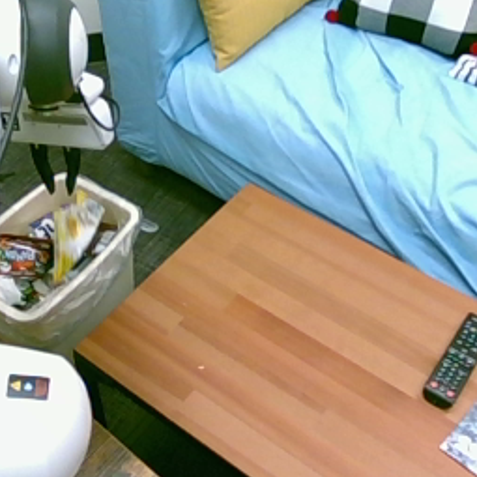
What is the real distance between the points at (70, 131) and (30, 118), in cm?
7.0
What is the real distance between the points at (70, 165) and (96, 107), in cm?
12.3
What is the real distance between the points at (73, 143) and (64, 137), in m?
0.018
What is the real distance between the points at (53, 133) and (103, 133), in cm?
9.0
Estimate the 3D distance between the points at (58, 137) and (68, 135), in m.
0.018
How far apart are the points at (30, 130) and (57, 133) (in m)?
0.047
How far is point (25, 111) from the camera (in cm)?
116.1
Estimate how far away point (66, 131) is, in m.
1.158
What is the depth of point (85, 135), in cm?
115.1
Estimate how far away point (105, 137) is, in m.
1.142
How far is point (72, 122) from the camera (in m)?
1.148
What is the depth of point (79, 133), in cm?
115.2
